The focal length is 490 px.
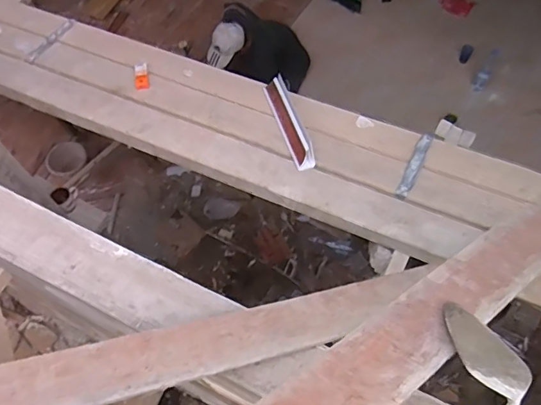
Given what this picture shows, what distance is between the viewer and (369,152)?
1362 mm

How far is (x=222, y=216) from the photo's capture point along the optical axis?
264.5cm

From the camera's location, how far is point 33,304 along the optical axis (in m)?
2.569

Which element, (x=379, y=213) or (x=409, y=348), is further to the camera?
(x=379, y=213)

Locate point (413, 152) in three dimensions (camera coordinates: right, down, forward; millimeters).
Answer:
(394, -139, 1360)

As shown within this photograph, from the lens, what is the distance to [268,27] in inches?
98.99

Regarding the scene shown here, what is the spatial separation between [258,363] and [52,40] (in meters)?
1.300

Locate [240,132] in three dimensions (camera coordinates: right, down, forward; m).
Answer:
(-0.085, -0.197, 1.395)

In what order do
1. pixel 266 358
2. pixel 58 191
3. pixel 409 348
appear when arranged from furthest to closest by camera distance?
pixel 58 191 > pixel 266 358 > pixel 409 348

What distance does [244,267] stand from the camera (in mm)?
2529

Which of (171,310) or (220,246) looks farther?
(220,246)

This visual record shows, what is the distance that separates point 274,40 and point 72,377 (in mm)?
2189

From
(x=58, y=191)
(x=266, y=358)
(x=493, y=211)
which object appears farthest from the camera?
(x=58, y=191)

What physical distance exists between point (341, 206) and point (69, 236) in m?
0.673

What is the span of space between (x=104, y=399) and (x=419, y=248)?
32.89 inches

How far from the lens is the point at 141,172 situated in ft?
9.042

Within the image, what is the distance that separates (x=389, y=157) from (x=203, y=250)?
1.500 m

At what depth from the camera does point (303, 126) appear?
53.75 inches

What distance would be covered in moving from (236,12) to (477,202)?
1.751 meters

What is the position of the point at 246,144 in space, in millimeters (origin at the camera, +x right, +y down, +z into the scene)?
(-68, -163, 1384)

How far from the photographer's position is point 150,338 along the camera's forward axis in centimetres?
77.0

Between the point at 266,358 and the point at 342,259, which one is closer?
the point at 266,358

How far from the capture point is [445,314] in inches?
24.39
